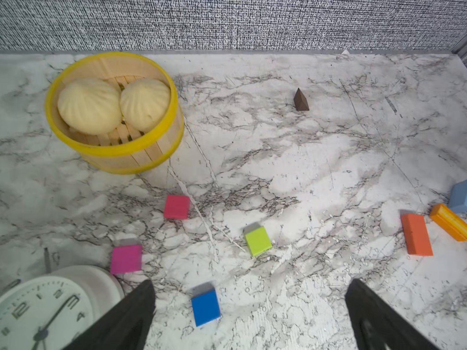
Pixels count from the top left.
Once the picture is given a quarter turn to the right, is the white clock located at x=37, y=312 positioned lower or higher than the magenta cube located at x=126, y=259?
=> higher
Moving the magenta cube located at x=126, y=259 the greatest distance sideways to touch a side border, which border, right or left, would it touch?
=> right
Is it accurate to tell a viewer of this photo that the white clock located at x=37, y=312 sits on the right side of the pink cube located at x=176, y=207?
=> no
